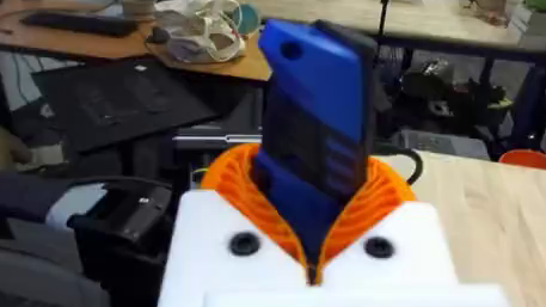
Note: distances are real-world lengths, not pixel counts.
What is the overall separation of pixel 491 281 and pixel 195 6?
113.4 centimetres

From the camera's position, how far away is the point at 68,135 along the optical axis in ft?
2.625

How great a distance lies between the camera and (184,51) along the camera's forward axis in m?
1.359

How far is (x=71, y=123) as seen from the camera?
836 millimetres

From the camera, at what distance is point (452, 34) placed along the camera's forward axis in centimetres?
192.0

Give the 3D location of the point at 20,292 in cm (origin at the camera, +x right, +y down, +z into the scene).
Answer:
(-22.2, 12.2, 41.1)

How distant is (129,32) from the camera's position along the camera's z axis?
158.4cm

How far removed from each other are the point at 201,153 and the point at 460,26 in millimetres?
2079

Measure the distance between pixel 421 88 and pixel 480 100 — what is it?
348mm

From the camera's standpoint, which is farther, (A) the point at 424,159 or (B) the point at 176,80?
(B) the point at 176,80

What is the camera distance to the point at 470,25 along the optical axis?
2047 mm

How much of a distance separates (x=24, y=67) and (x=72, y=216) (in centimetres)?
225.1

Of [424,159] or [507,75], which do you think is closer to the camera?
[424,159]

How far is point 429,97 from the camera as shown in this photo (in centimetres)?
249.7

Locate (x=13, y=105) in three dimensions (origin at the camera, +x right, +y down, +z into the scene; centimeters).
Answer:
(-129.0, -24.3, 225.8)

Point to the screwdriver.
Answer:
(314, 118)

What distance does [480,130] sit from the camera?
2.304m

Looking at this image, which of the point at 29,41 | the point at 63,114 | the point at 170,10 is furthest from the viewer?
the point at 29,41
